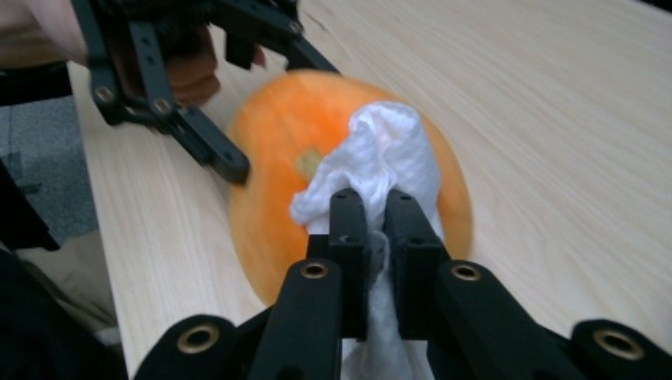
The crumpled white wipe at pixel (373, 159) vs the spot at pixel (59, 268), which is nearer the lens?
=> crumpled white wipe at pixel (373, 159)
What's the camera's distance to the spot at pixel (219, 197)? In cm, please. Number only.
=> 25.2
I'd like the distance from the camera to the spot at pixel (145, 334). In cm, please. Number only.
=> 19.5
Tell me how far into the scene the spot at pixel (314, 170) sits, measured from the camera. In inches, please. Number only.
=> 4.6
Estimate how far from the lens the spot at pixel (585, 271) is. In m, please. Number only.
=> 0.209
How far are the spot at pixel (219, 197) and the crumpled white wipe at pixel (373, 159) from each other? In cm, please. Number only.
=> 17.7
